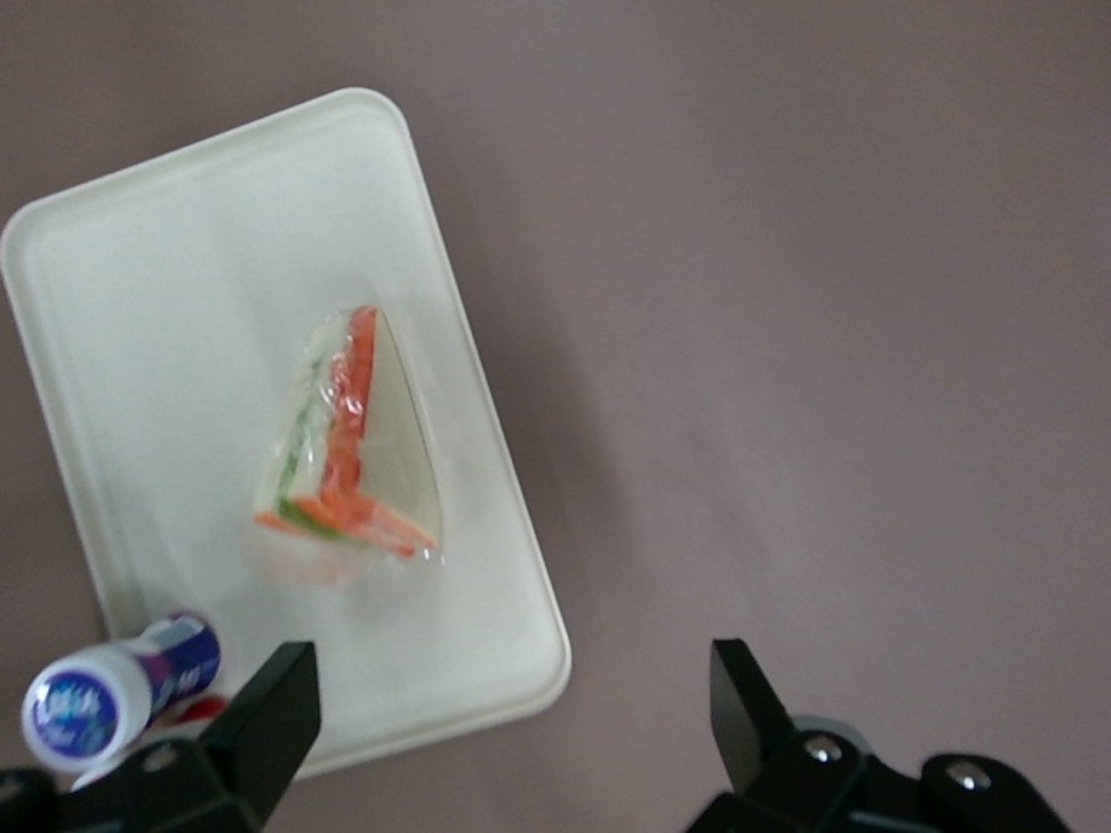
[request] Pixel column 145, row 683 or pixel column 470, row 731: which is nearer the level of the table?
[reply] pixel column 470, row 731
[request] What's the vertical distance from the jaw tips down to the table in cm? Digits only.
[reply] 23.8
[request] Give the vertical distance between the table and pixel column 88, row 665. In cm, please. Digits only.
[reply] 8.2
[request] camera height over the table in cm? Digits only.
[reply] 39.2
